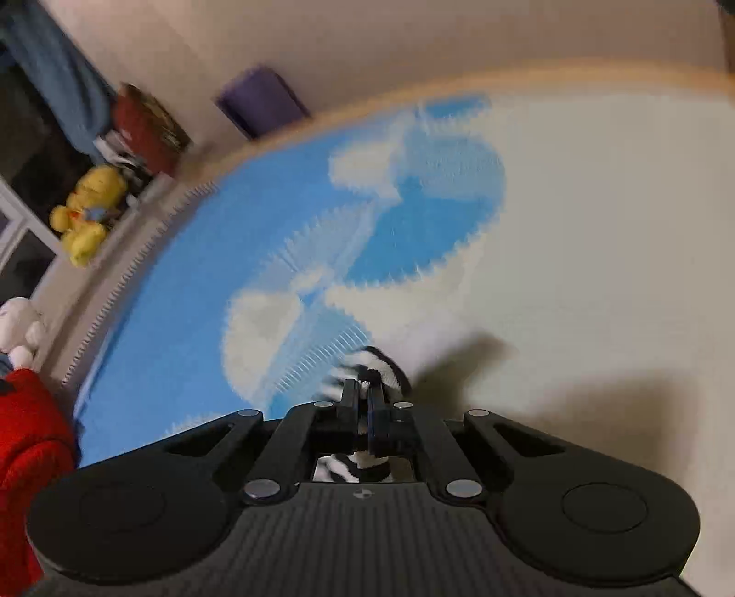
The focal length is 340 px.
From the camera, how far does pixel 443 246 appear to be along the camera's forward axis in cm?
30.8

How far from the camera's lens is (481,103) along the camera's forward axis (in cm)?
41.6

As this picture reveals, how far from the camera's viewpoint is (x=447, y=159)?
1.261 ft

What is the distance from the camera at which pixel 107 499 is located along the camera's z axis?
43 mm

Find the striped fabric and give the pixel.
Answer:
(386,368)

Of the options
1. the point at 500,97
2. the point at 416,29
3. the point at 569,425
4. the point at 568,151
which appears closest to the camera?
the point at 569,425

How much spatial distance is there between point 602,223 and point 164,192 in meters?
1.246

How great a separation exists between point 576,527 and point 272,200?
0.637 meters

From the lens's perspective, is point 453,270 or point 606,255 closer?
point 606,255

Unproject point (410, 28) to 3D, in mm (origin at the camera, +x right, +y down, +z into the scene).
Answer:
(110, -682, 624)

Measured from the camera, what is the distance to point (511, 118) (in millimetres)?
365

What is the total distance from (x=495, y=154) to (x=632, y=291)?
0.760 feet

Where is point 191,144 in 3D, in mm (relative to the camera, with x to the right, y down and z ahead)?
(-635, -603, 1043)

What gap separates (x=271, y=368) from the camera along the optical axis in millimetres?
338

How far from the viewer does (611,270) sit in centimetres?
20.4

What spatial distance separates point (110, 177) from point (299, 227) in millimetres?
978

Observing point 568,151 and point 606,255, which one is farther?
point 568,151

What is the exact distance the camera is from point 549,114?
0.329 meters
